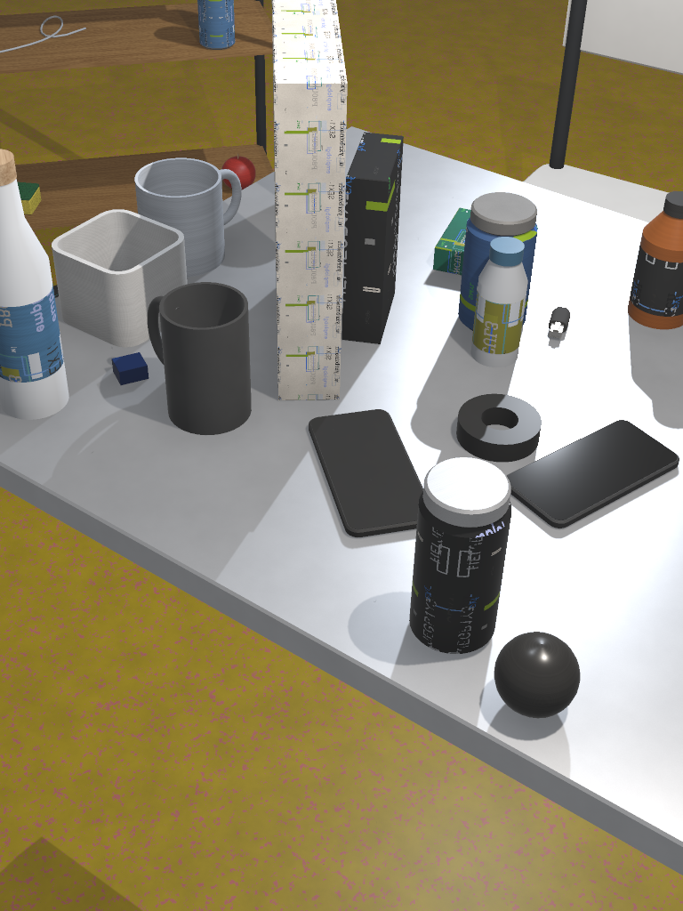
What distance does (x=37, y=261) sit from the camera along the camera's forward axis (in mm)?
993

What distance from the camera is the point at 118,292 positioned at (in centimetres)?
112.2

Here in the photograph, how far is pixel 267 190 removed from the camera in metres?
1.41

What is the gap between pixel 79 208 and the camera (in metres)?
2.46

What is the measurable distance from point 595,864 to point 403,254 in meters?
0.92

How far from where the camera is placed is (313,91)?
92.0 centimetres

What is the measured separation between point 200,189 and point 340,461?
410 mm

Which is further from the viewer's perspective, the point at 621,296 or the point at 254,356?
the point at 621,296

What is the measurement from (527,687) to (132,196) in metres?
1.92

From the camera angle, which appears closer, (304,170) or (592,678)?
(592,678)

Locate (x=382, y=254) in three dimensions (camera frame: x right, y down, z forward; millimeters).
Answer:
(37, -180, 1110)

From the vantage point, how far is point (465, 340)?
1.18 meters

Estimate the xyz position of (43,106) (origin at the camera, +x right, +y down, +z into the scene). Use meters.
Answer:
(-0.870, -1.018, 3.600)

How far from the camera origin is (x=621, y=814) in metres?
0.78

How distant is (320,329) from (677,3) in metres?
1.33

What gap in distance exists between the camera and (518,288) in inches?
43.22
